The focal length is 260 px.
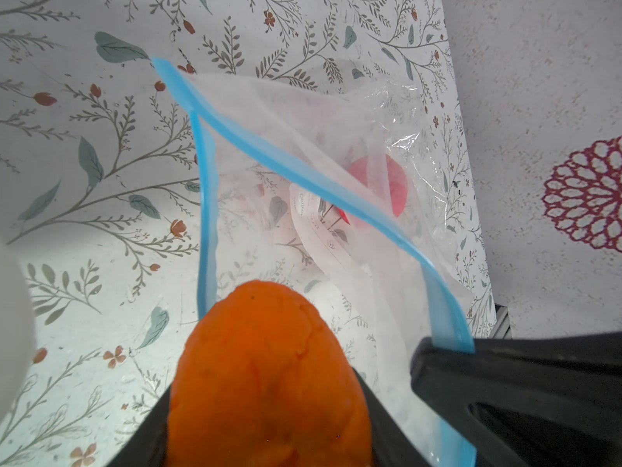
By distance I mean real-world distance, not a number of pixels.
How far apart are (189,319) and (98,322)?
0.058 metres

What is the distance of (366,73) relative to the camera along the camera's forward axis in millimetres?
337

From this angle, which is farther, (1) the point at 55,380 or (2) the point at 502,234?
(2) the point at 502,234

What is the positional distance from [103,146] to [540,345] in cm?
22.6

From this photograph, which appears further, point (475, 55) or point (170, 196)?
point (475, 55)

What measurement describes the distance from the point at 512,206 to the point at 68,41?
68.7 centimetres

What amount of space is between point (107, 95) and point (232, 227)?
0.393 feet

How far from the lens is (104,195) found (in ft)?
0.486

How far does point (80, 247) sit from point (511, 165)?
66.6cm

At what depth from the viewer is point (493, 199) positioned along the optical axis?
58.7 cm

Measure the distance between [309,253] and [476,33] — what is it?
0.524 meters

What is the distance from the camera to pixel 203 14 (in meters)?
0.197

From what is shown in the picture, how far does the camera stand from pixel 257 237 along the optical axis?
224 mm

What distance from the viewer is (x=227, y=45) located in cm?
21.0

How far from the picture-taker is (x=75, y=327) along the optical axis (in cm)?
13.6

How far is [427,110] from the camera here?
44.0 cm

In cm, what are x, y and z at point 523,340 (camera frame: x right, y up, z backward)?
(6.5, -3.1, -9.5)

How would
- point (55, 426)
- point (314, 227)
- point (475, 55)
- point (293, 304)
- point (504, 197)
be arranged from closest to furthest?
point (293, 304) < point (55, 426) < point (314, 227) < point (475, 55) < point (504, 197)

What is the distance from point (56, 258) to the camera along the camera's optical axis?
0.429 ft

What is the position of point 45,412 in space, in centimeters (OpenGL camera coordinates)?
(-15.2, -9.7, -12.6)

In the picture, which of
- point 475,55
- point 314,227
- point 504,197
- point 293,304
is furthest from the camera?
point 504,197

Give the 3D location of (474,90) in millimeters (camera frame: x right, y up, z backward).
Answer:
(300, 253, -548)
